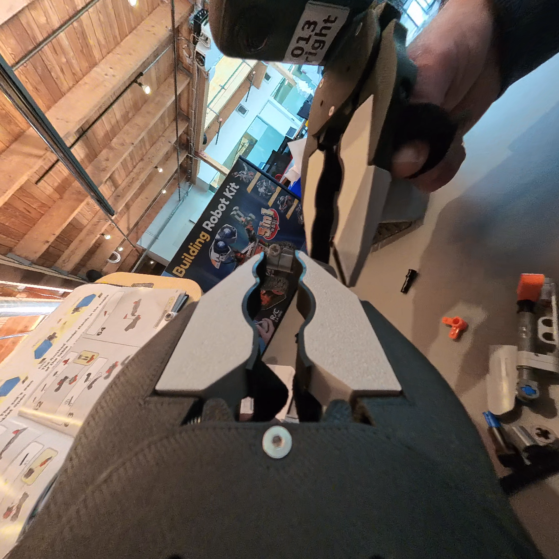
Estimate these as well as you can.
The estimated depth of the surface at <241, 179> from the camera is 44.0 cm.
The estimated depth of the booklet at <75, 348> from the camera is 30.8 cm.
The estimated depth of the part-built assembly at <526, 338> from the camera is 12.4 cm.
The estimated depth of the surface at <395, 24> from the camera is 11.7 cm.
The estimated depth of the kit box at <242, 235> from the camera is 43.5 cm.
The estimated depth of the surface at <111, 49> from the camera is 310.3 cm.
